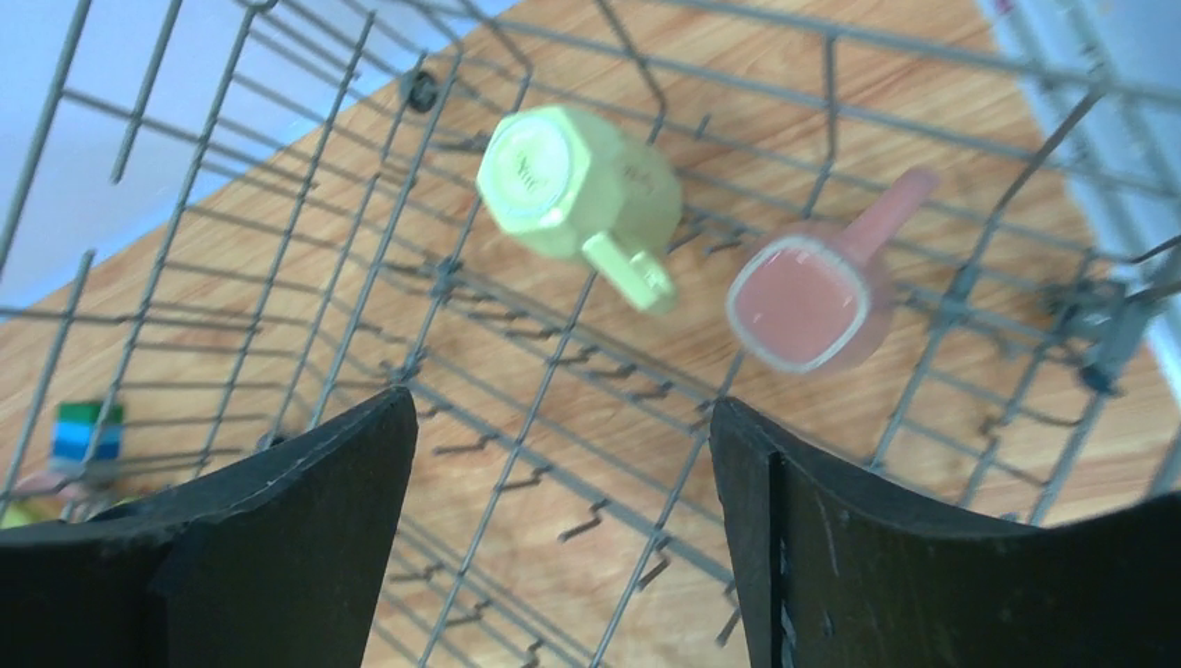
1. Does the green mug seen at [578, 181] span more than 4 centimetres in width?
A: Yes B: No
A
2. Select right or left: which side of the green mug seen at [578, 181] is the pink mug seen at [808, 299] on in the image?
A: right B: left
A
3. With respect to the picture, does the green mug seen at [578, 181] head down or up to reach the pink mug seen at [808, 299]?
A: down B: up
A
